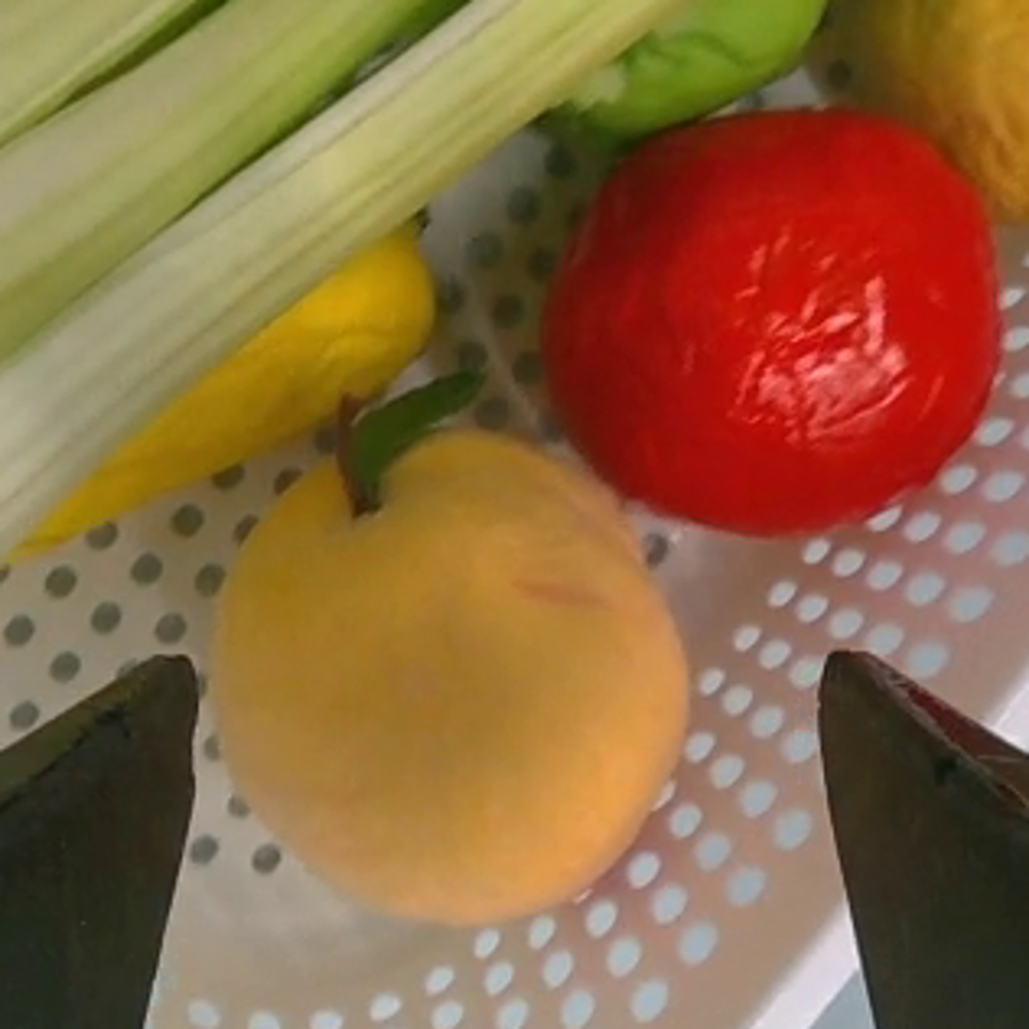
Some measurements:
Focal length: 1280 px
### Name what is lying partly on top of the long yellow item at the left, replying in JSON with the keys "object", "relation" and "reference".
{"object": "pale green stalk", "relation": "on top of", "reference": "long yellow item"}

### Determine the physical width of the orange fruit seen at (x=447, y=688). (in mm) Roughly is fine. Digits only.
78

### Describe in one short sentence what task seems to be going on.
A gripper seems to be reaching to pick up a round yellow-orange fruit.

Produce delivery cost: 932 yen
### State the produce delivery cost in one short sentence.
The produce delivery cost is 932 yen.

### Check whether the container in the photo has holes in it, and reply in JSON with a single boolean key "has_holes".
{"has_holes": true}

